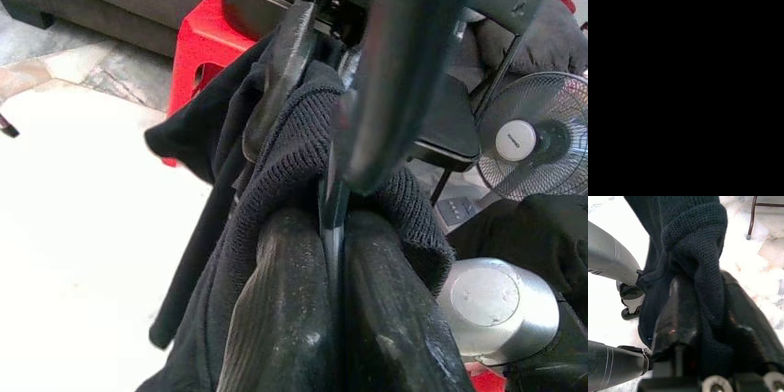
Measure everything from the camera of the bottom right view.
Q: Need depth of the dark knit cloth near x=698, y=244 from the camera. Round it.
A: about 6 centimetres
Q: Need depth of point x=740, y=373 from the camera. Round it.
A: about 6 centimetres
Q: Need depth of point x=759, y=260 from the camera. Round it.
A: about 102 centimetres
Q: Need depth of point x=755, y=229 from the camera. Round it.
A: about 112 centimetres
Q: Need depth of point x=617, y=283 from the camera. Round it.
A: about 48 centimetres
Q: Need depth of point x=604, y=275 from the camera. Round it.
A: about 37 centimetres
